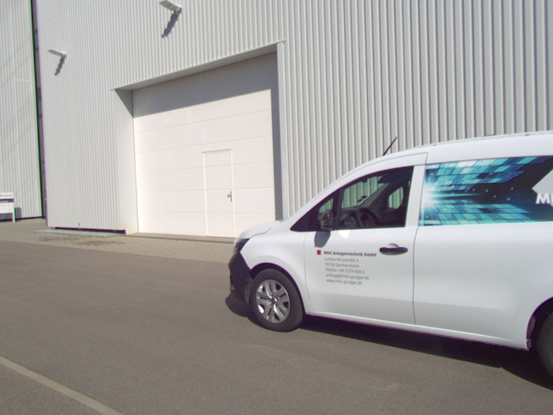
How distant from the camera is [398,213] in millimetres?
4291

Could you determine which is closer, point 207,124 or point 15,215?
point 207,124

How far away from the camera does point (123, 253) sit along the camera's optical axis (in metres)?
11.3

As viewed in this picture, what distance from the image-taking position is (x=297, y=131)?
34.8 ft

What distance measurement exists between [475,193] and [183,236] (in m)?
11.0

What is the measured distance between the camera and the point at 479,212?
12.8ft

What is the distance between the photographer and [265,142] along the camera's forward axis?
12.0 metres

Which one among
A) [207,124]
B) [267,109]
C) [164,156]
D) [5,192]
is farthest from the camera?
[5,192]

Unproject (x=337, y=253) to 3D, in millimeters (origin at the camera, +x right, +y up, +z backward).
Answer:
(544, -397, -4533)

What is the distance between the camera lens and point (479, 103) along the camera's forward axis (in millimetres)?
8345

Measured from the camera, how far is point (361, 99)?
9.67 m

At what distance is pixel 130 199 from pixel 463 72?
1041 cm

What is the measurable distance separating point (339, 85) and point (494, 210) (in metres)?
6.55

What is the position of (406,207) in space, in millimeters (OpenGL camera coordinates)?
(1069, 8, -4199)

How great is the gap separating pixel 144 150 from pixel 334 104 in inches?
283

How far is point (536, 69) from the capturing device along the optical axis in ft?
25.7

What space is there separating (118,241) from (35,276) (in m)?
4.68

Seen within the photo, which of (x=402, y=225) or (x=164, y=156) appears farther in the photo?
(x=164, y=156)

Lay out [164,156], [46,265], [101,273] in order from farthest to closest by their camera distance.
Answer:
[164,156], [46,265], [101,273]

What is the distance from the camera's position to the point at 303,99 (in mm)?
10481

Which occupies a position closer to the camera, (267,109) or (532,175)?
(532,175)

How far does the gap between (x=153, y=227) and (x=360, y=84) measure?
26.5 feet

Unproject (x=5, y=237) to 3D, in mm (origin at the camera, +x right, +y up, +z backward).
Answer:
(-9635, -1035, -16975)
